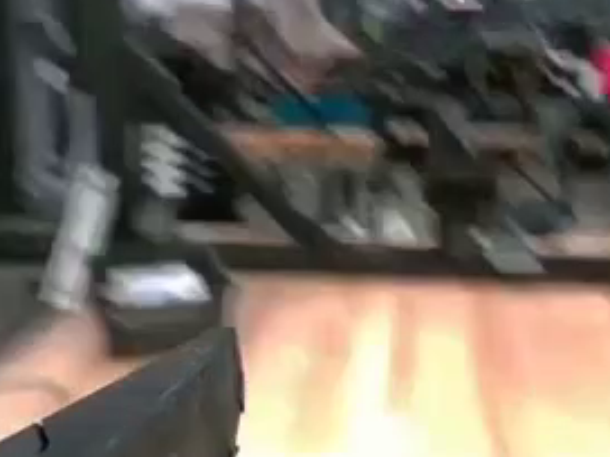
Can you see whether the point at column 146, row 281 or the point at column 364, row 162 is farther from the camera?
the point at column 364, row 162
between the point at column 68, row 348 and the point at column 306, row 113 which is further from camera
the point at column 306, row 113
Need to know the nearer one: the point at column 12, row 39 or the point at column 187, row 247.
the point at column 187, row 247
